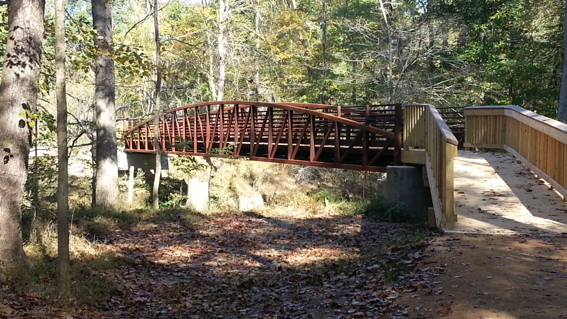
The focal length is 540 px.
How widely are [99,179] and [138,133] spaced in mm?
8836

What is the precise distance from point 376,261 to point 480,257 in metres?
1.90

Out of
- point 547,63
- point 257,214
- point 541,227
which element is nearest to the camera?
point 541,227

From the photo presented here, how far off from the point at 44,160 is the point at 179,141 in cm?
509

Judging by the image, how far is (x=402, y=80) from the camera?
78.6 ft

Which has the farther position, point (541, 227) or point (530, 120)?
point (530, 120)

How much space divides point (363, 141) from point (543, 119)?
538 centimetres

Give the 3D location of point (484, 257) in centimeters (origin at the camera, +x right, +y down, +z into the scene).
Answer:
(263, 128, 710)

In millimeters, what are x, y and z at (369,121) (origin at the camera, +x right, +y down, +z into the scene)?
(2502, -1107, 15803)

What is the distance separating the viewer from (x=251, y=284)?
28.3 ft

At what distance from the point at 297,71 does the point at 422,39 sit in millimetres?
9900

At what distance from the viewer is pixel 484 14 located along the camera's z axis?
2558 centimetres

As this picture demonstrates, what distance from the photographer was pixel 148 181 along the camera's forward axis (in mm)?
23810

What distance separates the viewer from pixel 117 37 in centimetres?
3621

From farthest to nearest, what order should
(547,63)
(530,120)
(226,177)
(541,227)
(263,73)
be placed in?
(263,73), (226,177), (547,63), (530,120), (541,227)

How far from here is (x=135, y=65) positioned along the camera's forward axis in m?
10.6

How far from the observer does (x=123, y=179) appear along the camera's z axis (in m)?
24.4

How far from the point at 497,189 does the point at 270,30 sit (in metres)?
22.9

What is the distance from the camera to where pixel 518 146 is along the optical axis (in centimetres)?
1351

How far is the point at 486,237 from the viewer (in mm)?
8308

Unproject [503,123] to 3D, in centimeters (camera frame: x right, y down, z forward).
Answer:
(586, -97, 1455)

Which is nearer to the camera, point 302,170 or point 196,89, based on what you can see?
point 302,170

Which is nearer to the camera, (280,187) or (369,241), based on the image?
(369,241)
